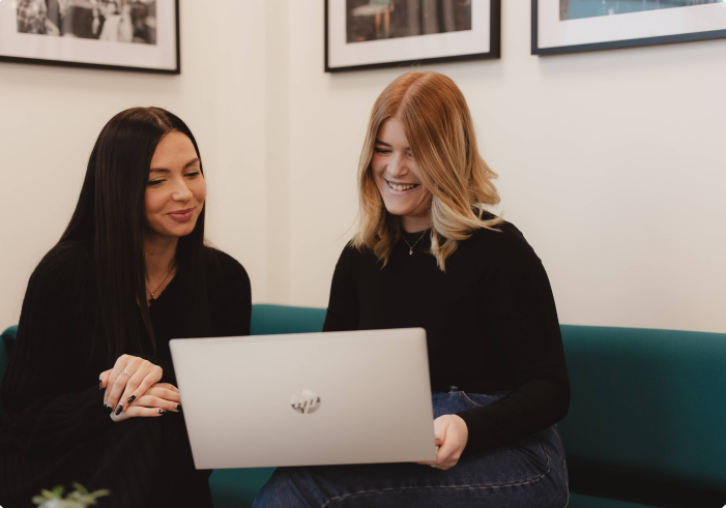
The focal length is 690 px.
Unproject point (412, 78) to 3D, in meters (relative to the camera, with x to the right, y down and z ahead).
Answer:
(0.10, -0.37, 1.43)

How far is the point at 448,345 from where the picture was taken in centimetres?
139

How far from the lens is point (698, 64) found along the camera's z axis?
170 centimetres

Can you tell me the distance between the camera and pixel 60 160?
2.12 m

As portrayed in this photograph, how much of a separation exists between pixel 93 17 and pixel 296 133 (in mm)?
735

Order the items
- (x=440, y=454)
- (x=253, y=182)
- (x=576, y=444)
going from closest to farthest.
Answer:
(x=440, y=454) < (x=576, y=444) < (x=253, y=182)

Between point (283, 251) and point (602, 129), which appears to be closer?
point (602, 129)

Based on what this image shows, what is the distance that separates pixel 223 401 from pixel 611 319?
1215 millimetres

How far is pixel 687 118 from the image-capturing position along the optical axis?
173 centimetres

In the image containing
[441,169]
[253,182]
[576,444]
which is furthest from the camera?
[253,182]

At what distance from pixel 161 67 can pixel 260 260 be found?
28.4 inches

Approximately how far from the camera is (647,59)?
1.76 metres

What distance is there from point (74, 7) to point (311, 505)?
1.69 meters

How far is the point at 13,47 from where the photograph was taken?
2001 millimetres

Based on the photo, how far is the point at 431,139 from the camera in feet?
4.55

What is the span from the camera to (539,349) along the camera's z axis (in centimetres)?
128

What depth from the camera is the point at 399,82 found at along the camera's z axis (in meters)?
1.43

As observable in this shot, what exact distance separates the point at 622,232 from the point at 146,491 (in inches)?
52.5

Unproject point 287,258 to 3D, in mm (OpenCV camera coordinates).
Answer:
(-271, 15, 2455)

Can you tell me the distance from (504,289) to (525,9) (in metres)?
0.98

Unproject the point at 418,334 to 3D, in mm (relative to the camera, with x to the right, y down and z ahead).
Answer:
(82, 118, 1003)

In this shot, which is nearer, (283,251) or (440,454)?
(440,454)

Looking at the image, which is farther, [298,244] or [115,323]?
[298,244]
